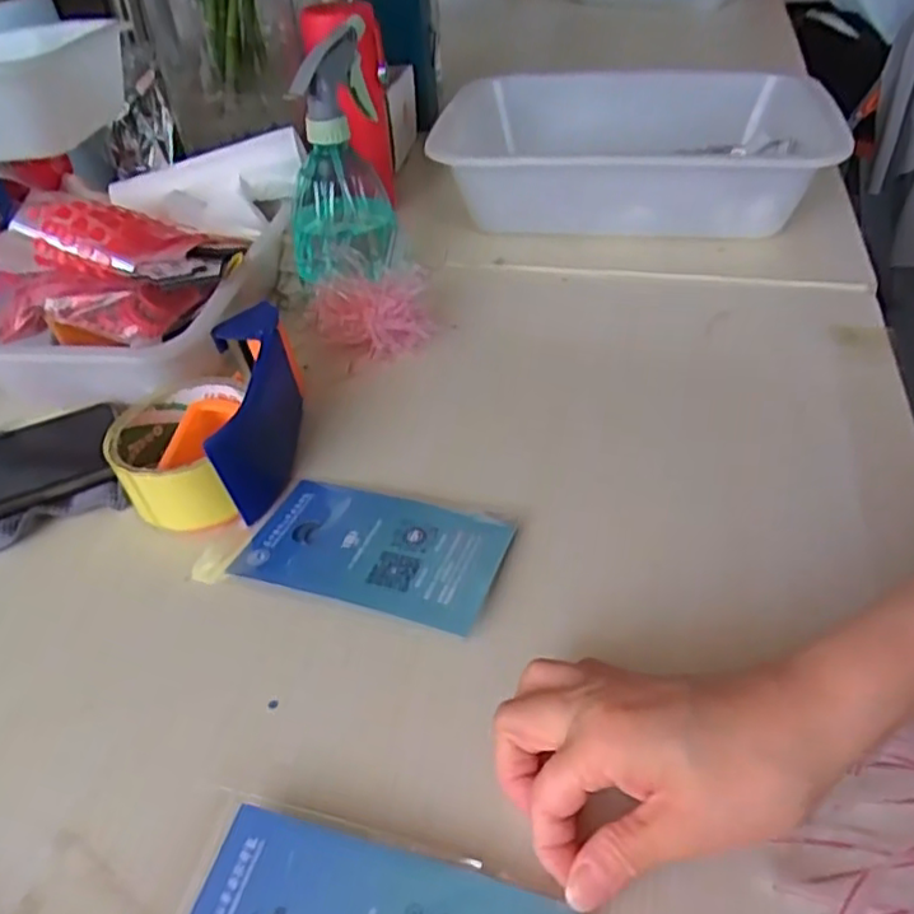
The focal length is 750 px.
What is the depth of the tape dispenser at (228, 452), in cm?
45.1
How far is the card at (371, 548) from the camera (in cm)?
39.6
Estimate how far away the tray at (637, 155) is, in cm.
68.5
